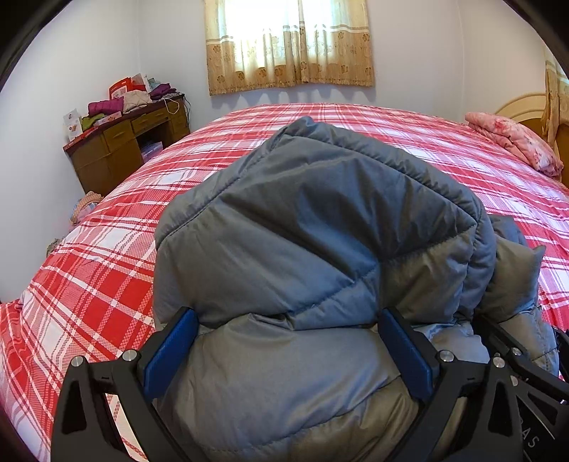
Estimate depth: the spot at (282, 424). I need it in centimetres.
6.1 centimetres.
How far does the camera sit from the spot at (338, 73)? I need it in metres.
1.489 metres.
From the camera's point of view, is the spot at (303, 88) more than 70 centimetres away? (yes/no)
Yes.
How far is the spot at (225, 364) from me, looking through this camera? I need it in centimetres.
7.8 centimetres.
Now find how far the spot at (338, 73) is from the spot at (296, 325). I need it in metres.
2.167 metres.
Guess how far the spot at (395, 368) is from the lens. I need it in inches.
3.0 inches.
